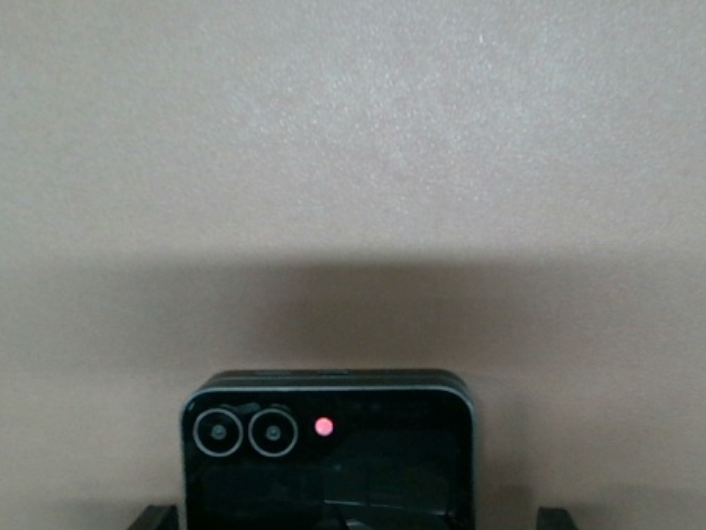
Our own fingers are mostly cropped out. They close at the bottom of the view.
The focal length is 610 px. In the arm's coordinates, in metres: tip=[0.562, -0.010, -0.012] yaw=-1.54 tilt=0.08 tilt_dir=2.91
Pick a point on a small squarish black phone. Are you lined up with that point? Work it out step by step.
Small squarish black phone: at (330, 513)
Spot straight below the gripper: (358, 522)
Offset right in the picture: about -0.004 m
Offset up in the picture: about 0.016 m
Picture right, in the arm's axes = (cos(yaw), sin(yaw)) = (cos(-1.54), sin(-1.54)) = (0.031, -1.000)
Picture up, in the arm's axes = (-sin(yaw), cos(yaw)) = (1.000, 0.031)
Move = offset right * picture right + offset up * picture up = -0.004 * (0.031, -1.000) + 0.016 * (1.000, 0.031) = (0.016, 0.004) m
Goal = tip + move = (0.562, -0.010) + (0.016, 0.004) = (0.578, -0.006) m
Distance to move = sqrt(0.016^2 + 0.004^2) = 0.016 m
Lined up (within 0.02 m)? 0.016 < 0.02, so yes
